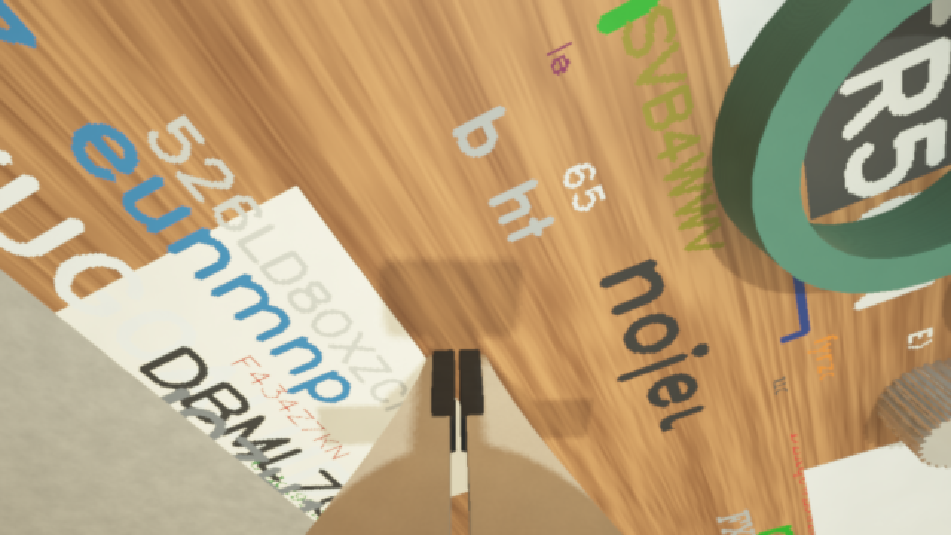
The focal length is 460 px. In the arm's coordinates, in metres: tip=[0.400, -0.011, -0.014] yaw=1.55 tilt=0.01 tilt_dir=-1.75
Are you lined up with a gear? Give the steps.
Gear: at (922, 412)
Where the gripper would land: (456, 255)
Error right in the image ≈ 0.196 m
Error up in the image ≈ -0.072 m
Image right, in the arm's axes = (cos(yaw), sin(yaw)) = (cos(1.55), sin(1.55)) = (0.021, 1.000)
Image up, in the arm's axes = (-sin(yaw), cos(yaw)) = (-1.000, 0.021)
Move = error right × image right + error up × image up = 0.196 × (0.021, 1.000) + (-0.072) × (-1.000, 0.021) = (0.076, 0.194) m
Target = tip + move = (0.400, -0.011) + (0.076, 0.194) = (0.476, 0.183) m
Distance to move = √(0.076² + 0.194²) = 0.208 m
Lined up (within 0.02 m)? 0.208 ≥ 0.02, so no
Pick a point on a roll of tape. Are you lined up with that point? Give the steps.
Roll of tape: at (779, 134)
Where the gripper would land: (456, 255)
Error right in the image ≈ 0.086 m
Error up in the image ≈ 0.049 m
Image right, in the arm's axes = (cos(yaw), sin(yaw)) = (cos(1.55), sin(1.55)) = (0.021, 1.000)
Image up, in the arm's axes = (-sin(yaw), cos(yaw)) = (-1.000, 0.021)
Move = error right × image right + error up × image up = 0.086 × (0.021, 1.000) + 0.049 × (-1.000, 0.021) = (-0.047, 0.087) m
Target = tip + move = (0.400, -0.011) + (-0.047, 0.087) = (0.353, 0.076) m
Distance to move = √((-0.047)² + 0.087²) = 0.099 m
Lined up (within 0.02 m)? 0.099 ≥ 0.02, so no
